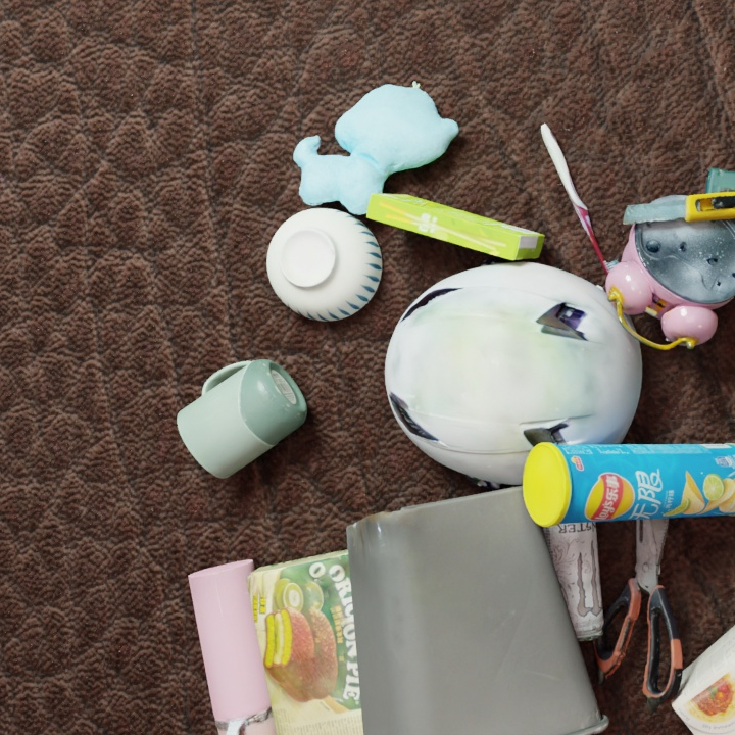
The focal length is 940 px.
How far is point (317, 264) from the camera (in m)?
0.915
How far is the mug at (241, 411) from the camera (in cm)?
95.2
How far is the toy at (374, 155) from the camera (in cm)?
95.1
